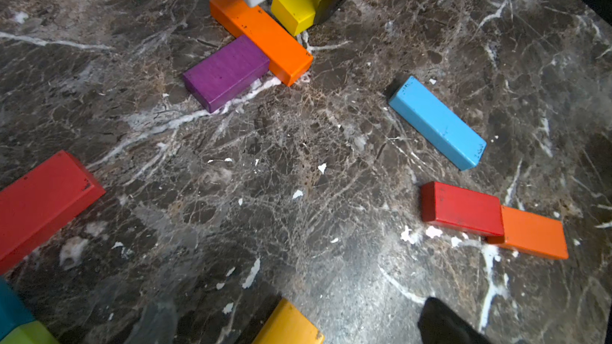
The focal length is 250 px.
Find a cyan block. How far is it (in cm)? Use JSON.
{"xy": [439, 123], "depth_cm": 21.2}
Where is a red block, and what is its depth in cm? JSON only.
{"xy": [461, 208], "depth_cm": 19.1}
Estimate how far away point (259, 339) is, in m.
0.139
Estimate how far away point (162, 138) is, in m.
0.172
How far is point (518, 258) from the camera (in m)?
0.206
